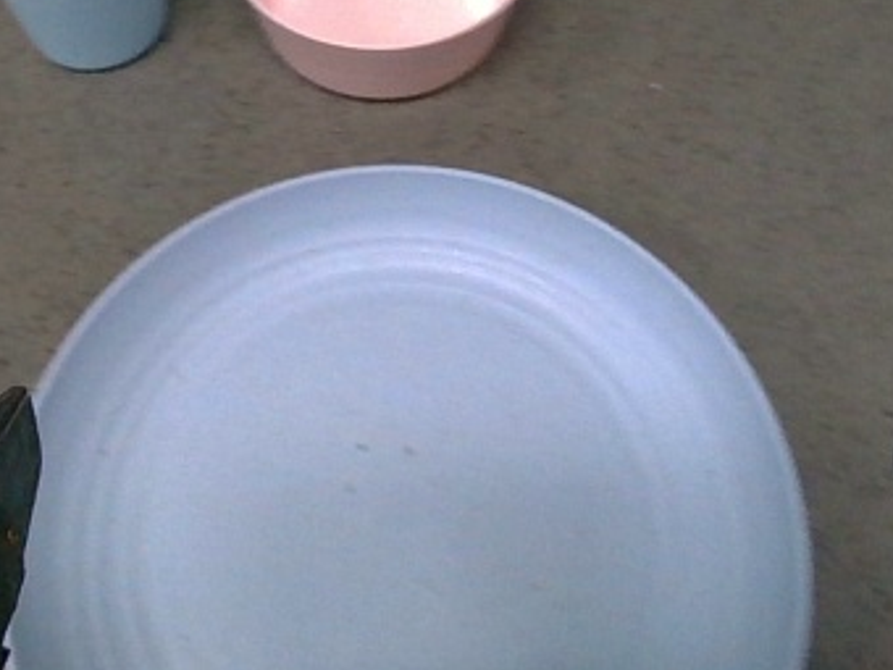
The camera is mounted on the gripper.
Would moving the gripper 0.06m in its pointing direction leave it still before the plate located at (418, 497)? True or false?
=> True.
